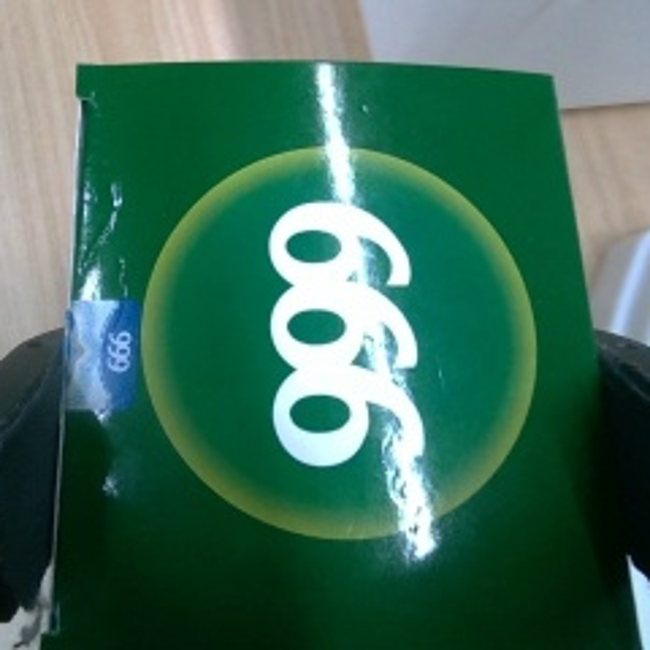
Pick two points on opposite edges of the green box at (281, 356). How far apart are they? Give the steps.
True size ≈ 7.5 cm
Endpoints: (69, 356), (594, 356)
Size in the image = 594 − 69 = 525 px
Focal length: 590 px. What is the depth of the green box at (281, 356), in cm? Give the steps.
Depth = focal length × true size / size in the image = 590 × 7.5 / 525 = 8.4 cm
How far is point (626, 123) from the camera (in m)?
0.213
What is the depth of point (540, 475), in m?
0.082
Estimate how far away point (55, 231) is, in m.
0.187
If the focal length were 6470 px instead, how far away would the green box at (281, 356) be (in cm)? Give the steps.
Depth = focal length × true size / size in the image = 6470 × 7.5 / 525 = 92.4 cm
